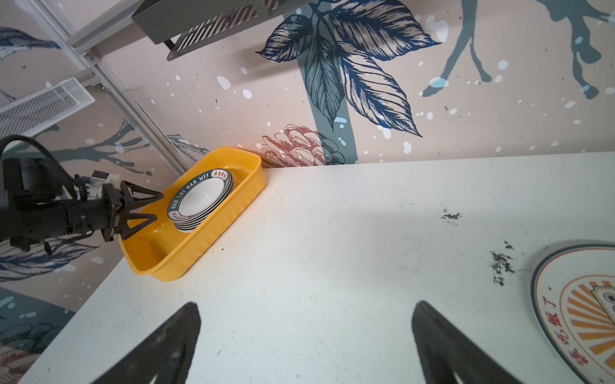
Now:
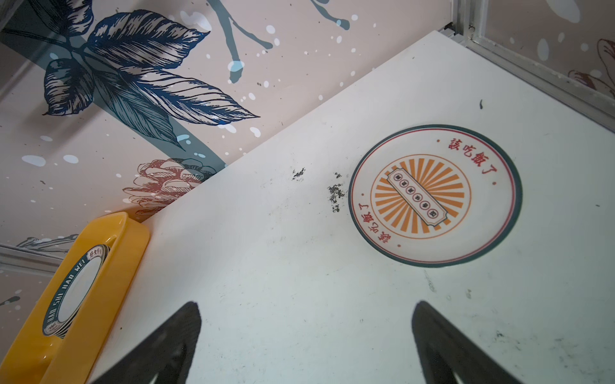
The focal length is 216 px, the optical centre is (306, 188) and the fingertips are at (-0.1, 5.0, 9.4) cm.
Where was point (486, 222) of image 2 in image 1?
out of view
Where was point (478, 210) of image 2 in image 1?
out of view
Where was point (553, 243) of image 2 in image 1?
out of view
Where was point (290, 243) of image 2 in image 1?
[427, 282]
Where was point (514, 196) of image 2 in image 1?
out of view
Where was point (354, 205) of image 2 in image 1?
[537, 295]
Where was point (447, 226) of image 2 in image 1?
out of view
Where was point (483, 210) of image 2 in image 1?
out of view
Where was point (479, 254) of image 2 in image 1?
out of view
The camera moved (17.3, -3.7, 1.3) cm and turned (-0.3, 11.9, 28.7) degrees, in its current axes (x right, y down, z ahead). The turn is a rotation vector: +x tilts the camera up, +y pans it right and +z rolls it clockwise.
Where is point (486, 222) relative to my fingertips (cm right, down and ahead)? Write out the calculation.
Same point in image 1: out of view, so can't triangulate
Depth ≈ 22.0 cm
Right of the camera ≈ 18.4 cm
Down from the camera ≈ 3.2 cm
Offset = (right, down, depth) − fingertips = (18.4, 3.2, 22.0) − (-0.1, 5.0, 9.4) = (18.5, -1.8, 12.6) cm
Is that point where the fingertips would close? no
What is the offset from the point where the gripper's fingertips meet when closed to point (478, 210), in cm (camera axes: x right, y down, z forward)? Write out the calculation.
Same point in image 1: out of view, so can't triangulate
Depth ≈ 23.1 cm
Right of the camera ≈ 18.5 cm
Down from the camera ≈ 2.1 cm
Offset = (right, down, depth) − fingertips = (18.5, 2.1, 23.1) − (-0.1, 5.0, 9.4) = (18.6, -2.9, 13.7) cm
Is that point where the fingertips would close? no
